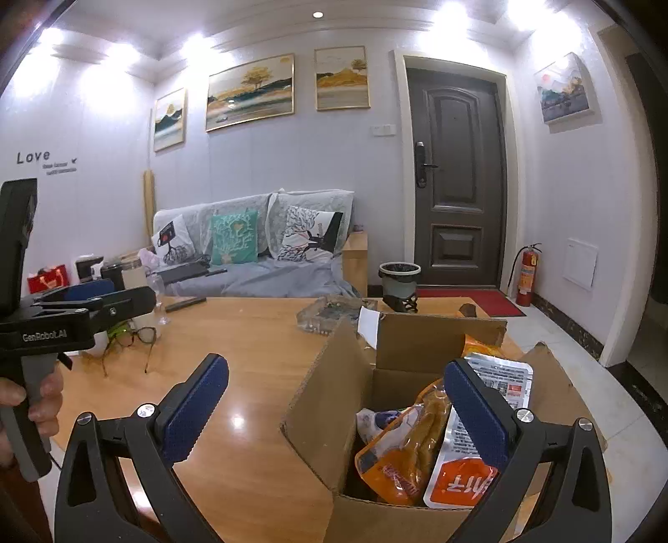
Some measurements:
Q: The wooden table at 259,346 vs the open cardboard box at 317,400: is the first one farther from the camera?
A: Yes
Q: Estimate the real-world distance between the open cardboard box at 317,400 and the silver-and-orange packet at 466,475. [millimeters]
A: 123
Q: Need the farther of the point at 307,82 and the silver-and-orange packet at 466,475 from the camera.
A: point at 307,82
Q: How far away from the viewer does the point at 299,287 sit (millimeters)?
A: 1262
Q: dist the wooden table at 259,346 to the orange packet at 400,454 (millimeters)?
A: 420
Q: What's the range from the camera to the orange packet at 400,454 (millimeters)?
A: 150
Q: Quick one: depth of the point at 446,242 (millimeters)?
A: 1993
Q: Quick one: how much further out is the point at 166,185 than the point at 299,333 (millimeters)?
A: 1276
